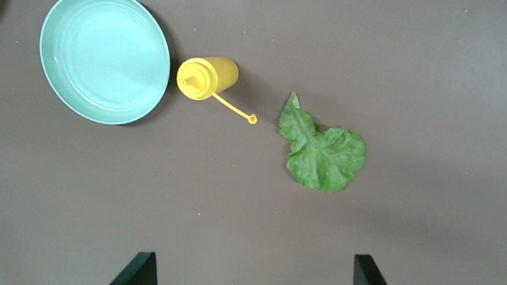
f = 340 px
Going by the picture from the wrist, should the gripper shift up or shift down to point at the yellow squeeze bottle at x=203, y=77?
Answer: Up.
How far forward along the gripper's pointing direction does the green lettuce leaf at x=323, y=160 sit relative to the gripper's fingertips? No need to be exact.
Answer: 0.37 metres.
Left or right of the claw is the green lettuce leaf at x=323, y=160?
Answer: Right.
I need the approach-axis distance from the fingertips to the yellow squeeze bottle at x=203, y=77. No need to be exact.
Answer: 0.22 metres.
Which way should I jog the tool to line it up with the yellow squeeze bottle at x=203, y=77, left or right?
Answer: Left.
